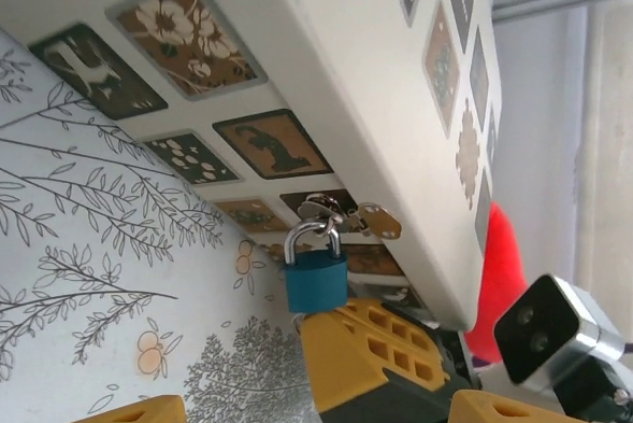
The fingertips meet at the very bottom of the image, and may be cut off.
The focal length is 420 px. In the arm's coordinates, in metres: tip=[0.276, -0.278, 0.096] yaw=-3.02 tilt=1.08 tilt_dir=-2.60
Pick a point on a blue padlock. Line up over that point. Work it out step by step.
Blue padlock: pixel (316, 280)
Spot straight below the gripper: (90, 356)
Gap right in the picture ≈ 0.064 m
Gap up in the picture ≈ 0.020 m
Picture right, in the arm's axes = (cos(yaw), sin(yaw)) = (cos(-3.02), sin(-3.02)) = (-0.993, -0.121)
Picture up, in the arm's axes = (-sin(yaw), cos(yaw)) = (0.121, -0.993)
Move = gap right · picture right + gap up · picture up = 0.064 · (-0.993, -0.121) + 0.020 · (0.121, -0.993) = (-0.061, -0.028) m
New position = tip + move = (0.276, -0.278) + (-0.061, -0.028) = (0.215, -0.306) m
Distance to move = √((-0.061)² + (-0.028)²) = 0.067 m
Lined up already (within 0.02 m)? 0.067 ≥ 0.02, so no
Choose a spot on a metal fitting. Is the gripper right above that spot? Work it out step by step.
Metal fitting: pixel (382, 222)
Spot straight below the gripper: (90, 356)
Gap right in the picture ≈ 0.069 m
Gap up in the picture ≈ 0.043 m
Picture right, in the arm's axes = (cos(yaw), sin(yaw)) = (cos(-3.02), sin(-3.02)) = (-0.993, -0.121)
Picture up, in the arm's axes = (-sin(yaw), cos(yaw)) = (0.121, -0.993)
Move = gap right · picture right + gap up · picture up = 0.069 · (-0.993, -0.121) + 0.043 · (0.121, -0.993) = (-0.063, -0.051) m
New position = tip + move = (0.276, -0.278) + (-0.063, -0.051) = (0.213, -0.329) m
Distance to move = √((-0.063)² + (-0.051)²) = 0.081 m
Lined up (within 0.02 m)? 0.081 ≥ 0.02, so no
